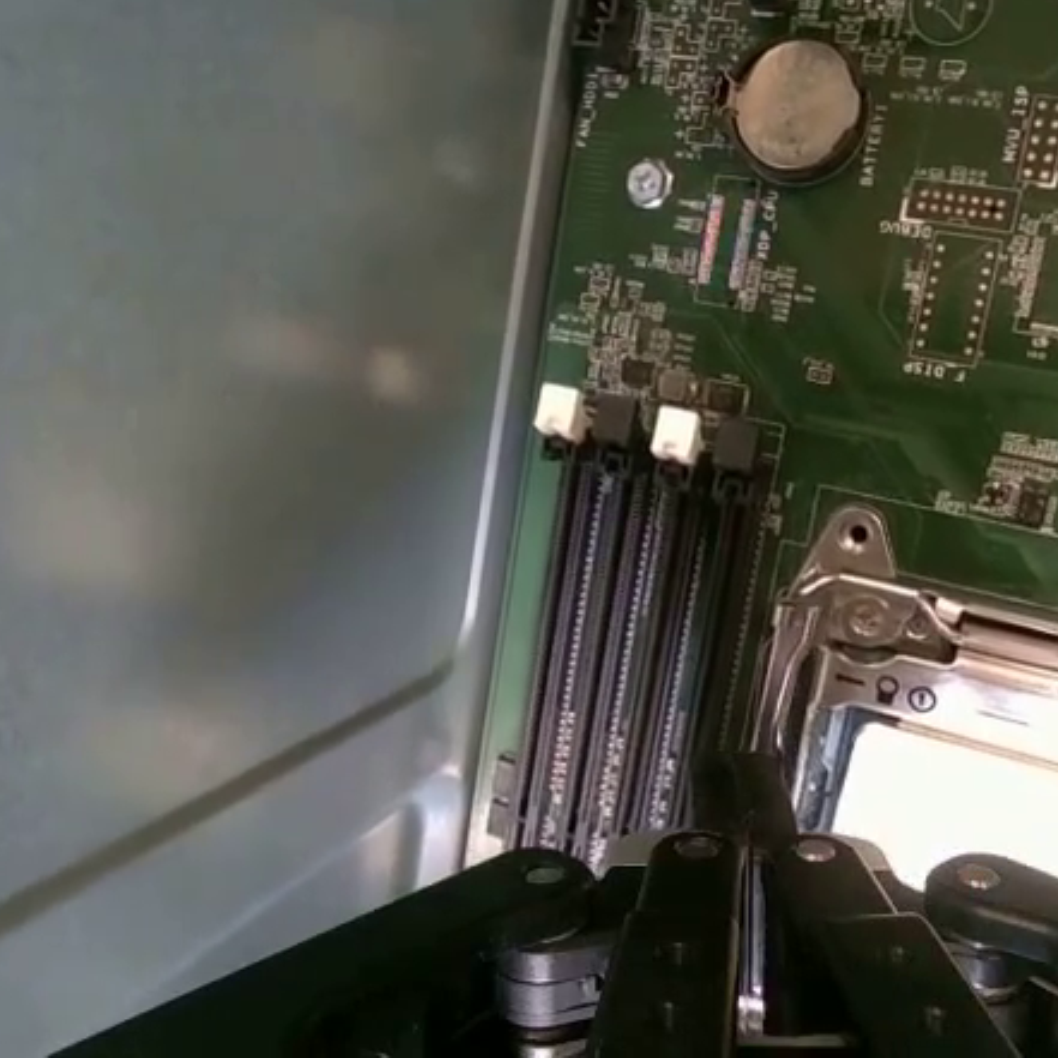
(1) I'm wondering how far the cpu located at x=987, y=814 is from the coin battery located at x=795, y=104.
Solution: ~116 millimetres
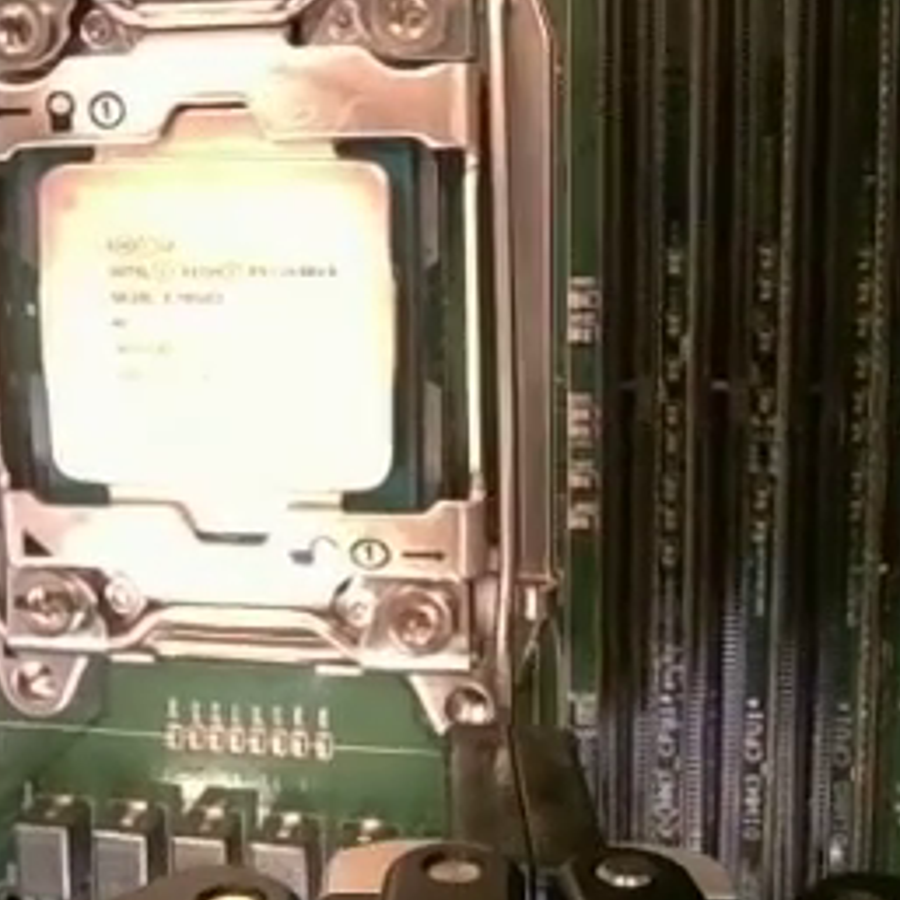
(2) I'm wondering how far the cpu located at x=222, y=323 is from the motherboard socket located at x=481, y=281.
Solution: ~30 millimetres
